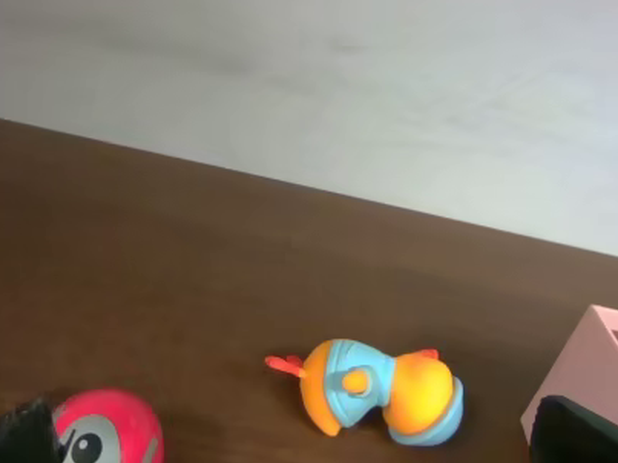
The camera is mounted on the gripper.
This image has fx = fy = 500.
How far is it from the fingertips to the orange-and-blue duck toy? Use a full sentence.
Answer: The gap from the gripper tips to the orange-and-blue duck toy is around 194 millimeters.
